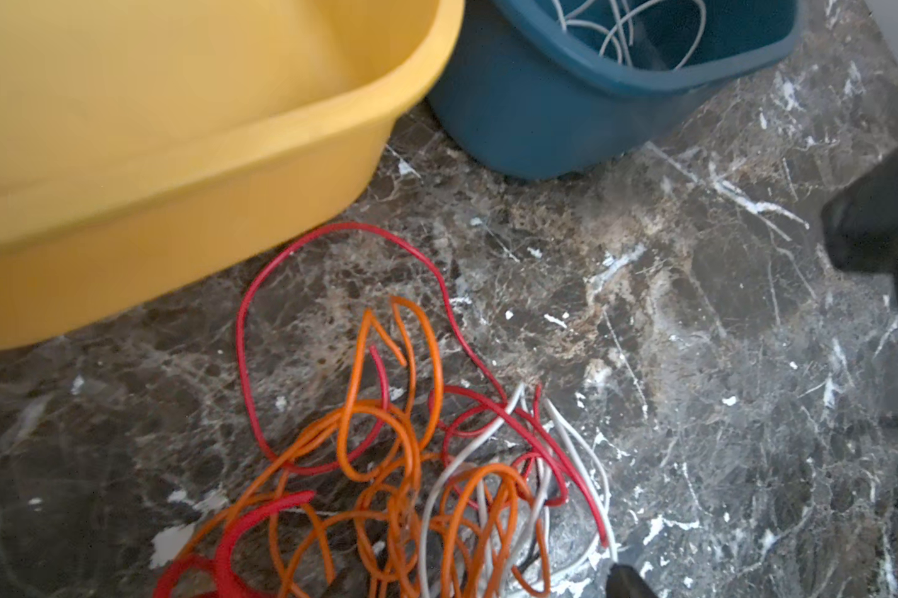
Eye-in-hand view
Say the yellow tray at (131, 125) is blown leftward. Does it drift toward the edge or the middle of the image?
The edge.
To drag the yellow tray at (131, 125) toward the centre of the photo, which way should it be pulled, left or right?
Right.
